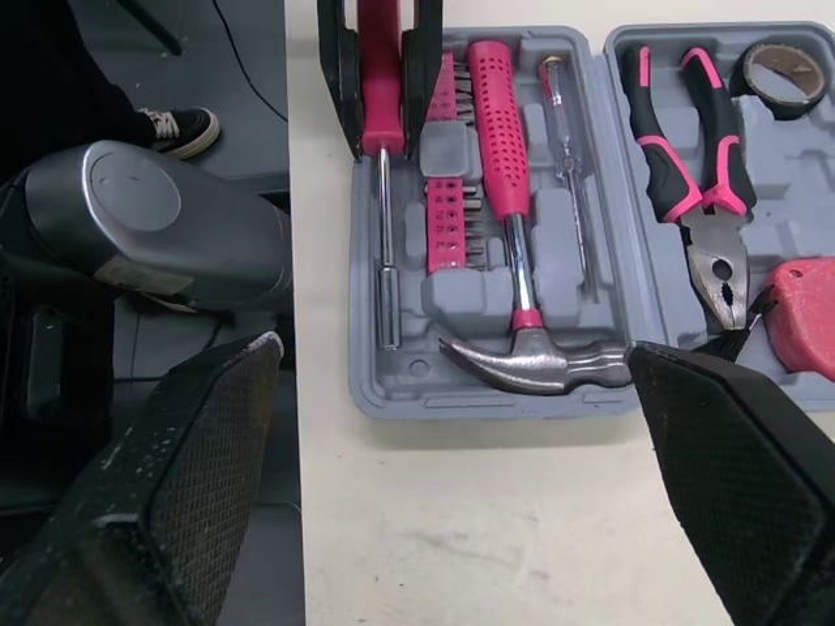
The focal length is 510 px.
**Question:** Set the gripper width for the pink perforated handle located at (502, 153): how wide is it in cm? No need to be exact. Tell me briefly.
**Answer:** Just about 2 centimetres.

